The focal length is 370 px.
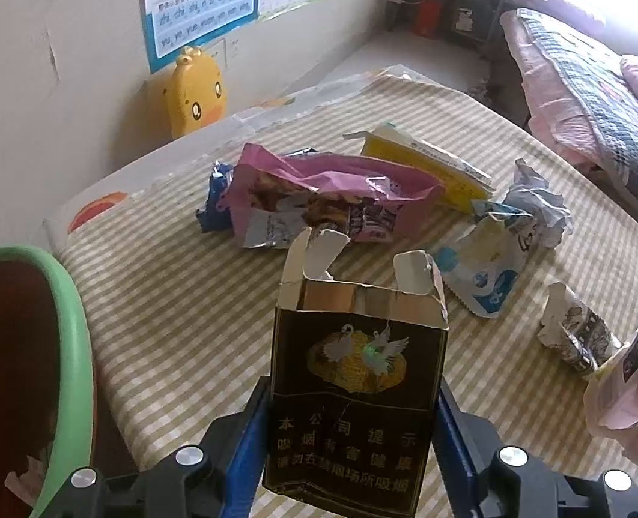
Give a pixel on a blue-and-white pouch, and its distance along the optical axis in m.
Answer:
(483, 266), 0.251 m

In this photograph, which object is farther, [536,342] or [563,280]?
[563,280]

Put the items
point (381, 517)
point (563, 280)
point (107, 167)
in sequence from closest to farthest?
point (381, 517) → point (563, 280) → point (107, 167)

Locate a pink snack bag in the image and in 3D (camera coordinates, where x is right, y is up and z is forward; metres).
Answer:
(328,197), at (0.006, 0.040, 0.241)

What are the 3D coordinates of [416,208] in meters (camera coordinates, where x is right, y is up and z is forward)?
(0.072, 0.039, 0.268)

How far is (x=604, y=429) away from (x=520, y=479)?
0.118 m

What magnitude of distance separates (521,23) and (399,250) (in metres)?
1.579

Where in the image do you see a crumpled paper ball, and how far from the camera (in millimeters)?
(537,197), 266 millimeters

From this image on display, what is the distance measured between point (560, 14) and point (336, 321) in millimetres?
2312

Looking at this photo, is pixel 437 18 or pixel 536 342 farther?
pixel 437 18

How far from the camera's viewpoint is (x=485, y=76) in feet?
5.621

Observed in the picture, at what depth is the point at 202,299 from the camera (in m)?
0.243

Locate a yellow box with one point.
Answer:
(427,168)

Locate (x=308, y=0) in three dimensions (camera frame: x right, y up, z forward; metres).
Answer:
(-0.057, 0.874, 1.018)

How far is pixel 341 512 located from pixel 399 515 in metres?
0.018

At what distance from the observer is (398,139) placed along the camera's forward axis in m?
0.318

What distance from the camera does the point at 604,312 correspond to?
0.861 feet

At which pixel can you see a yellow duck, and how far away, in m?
[195, 93], 0.633 m

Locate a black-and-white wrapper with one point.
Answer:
(571, 333)

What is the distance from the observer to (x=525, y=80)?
781 mm

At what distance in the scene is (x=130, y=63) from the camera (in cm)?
52.9

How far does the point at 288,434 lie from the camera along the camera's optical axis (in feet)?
0.321

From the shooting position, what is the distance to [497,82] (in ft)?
4.837
